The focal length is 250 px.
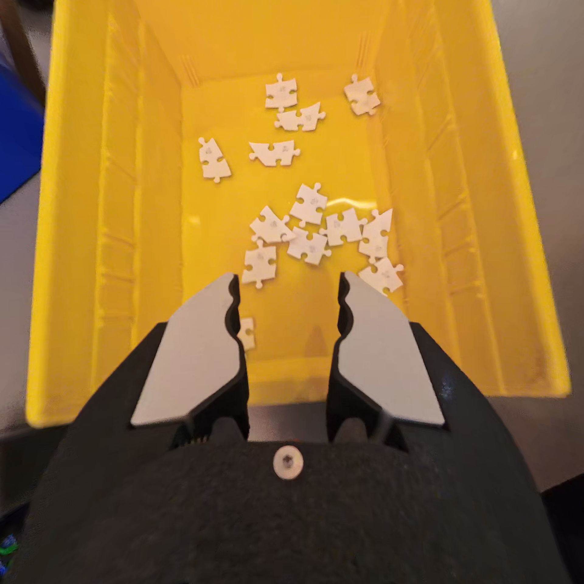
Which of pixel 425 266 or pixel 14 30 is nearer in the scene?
pixel 425 266

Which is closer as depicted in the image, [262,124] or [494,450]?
[494,450]

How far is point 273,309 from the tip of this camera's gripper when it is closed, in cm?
6.3

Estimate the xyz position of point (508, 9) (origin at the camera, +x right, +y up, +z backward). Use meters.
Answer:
(0.199, 0.260, -0.226)

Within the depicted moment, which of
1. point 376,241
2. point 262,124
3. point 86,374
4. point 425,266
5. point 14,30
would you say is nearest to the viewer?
point 86,374

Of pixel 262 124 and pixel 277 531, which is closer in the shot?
pixel 277 531

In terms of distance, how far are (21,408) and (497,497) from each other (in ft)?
1.10

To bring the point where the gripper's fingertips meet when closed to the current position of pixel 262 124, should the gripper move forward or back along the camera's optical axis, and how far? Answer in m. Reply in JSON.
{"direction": "forward", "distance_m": 0.080}

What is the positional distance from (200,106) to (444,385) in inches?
11.26

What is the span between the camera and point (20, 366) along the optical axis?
0.22 meters

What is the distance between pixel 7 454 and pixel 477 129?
0.34m

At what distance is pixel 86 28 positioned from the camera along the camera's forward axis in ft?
0.46

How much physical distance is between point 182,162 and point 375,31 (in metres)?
0.20

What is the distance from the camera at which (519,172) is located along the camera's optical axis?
102 millimetres

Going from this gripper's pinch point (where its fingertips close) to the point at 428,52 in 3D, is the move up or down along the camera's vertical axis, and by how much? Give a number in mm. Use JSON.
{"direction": "up", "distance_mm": 138}

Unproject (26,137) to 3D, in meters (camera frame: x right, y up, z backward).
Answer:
(-0.239, 0.139, -0.221)

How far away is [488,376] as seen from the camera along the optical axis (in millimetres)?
121

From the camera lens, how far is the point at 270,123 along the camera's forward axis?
22.3 cm

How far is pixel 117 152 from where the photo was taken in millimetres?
153

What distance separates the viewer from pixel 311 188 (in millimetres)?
211

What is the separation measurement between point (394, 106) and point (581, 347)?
0.23 meters

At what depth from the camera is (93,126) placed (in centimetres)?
13.8

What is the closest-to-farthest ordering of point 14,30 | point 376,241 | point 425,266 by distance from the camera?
point 425,266, point 376,241, point 14,30

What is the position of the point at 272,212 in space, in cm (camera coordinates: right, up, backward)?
(-1.7, 6.7, -20.6)

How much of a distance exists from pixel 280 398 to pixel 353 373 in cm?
8.8

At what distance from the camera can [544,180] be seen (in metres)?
0.20

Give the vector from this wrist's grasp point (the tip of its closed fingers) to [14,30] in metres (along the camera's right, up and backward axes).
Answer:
(-0.307, 0.281, -0.129)
